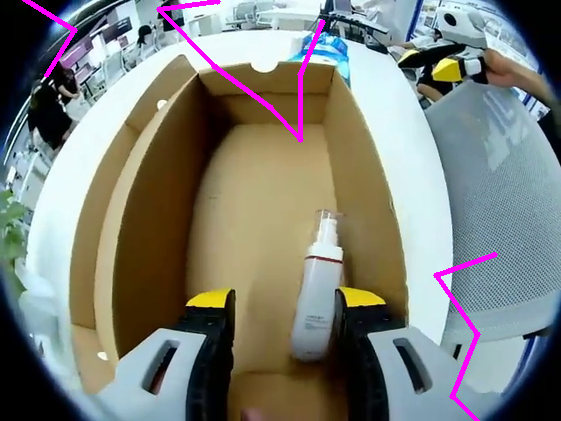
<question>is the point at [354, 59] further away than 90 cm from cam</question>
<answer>no</answer>
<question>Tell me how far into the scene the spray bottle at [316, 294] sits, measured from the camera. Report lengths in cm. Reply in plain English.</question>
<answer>The distance from the camera to the spray bottle at [316, 294] comes out to 11.2 cm.</answer>
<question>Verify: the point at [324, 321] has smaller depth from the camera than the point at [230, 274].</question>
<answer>yes</answer>
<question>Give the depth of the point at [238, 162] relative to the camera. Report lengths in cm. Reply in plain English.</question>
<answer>The point at [238, 162] is at a depth of 19.9 cm.</answer>
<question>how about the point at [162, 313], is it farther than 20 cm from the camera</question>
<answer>no</answer>
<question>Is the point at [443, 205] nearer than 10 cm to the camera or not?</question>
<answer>no</answer>
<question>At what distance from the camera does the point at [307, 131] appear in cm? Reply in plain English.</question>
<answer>The distance between the lens and the point at [307, 131] is 22.2 cm.</answer>
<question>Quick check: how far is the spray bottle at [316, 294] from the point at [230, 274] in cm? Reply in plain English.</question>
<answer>The distance of the spray bottle at [316, 294] from the point at [230, 274] is about 7.9 cm.</answer>
